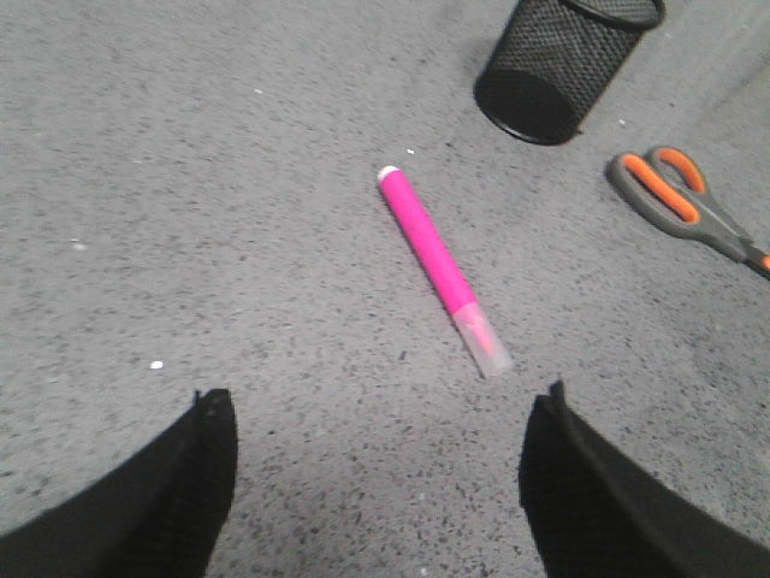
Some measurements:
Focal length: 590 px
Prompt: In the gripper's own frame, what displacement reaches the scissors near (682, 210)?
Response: 0.199 m to the right / 0.032 m down / 0.279 m forward.

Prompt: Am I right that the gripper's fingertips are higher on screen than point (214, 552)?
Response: Yes.

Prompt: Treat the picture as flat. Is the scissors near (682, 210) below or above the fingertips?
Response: Above.

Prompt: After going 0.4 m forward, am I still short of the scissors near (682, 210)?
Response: No.

